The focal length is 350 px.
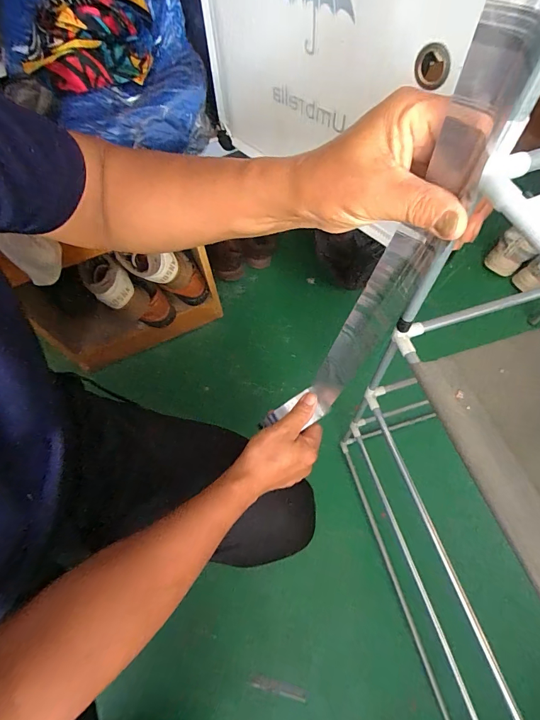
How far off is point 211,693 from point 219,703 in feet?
0.073

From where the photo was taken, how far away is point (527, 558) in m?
0.247

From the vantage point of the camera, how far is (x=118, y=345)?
94.5cm

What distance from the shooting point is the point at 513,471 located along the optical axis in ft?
0.910

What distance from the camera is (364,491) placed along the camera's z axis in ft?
2.523

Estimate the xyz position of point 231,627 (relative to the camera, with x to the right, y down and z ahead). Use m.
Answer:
(-0.074, 0.511, 0.678)

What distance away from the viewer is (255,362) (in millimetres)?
931

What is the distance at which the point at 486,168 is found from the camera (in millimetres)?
175

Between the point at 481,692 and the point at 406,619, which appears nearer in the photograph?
the point at 481,692

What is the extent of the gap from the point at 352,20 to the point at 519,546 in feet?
1.418

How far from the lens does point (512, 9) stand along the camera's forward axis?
138 mm

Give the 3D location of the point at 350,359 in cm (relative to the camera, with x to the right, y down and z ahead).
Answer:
(8.4, -0.1, 36.7)

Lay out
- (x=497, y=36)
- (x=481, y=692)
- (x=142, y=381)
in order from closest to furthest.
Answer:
(x=497, y=36)
(x=481, y=692)
(x=142, y=381)

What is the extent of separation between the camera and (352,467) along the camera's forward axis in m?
0.788

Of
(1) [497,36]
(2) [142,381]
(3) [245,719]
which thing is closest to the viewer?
(1) [497,36]

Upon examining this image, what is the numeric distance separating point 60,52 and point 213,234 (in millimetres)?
357

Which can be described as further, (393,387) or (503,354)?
(393,387)

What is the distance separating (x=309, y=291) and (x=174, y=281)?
392mm

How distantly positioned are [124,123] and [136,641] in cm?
53.0

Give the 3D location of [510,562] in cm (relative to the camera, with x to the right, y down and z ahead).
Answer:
(44.5, 37.5, 65.7)

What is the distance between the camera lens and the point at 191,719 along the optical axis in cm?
63.1

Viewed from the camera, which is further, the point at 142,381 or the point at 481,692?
the point at 142,381

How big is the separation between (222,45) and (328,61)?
0.168 meters
